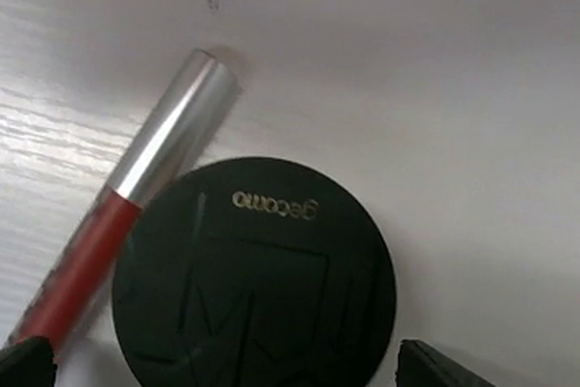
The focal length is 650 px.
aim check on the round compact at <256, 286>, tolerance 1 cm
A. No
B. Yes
A. No
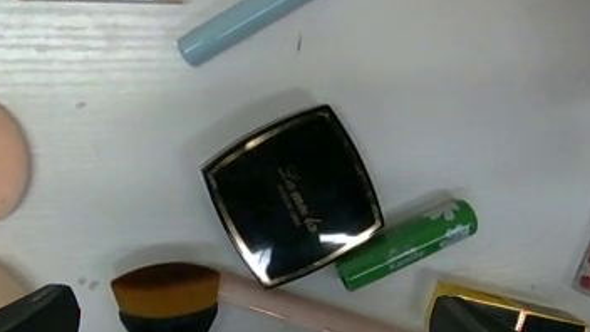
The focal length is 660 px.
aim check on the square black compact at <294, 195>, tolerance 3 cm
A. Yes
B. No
B. No
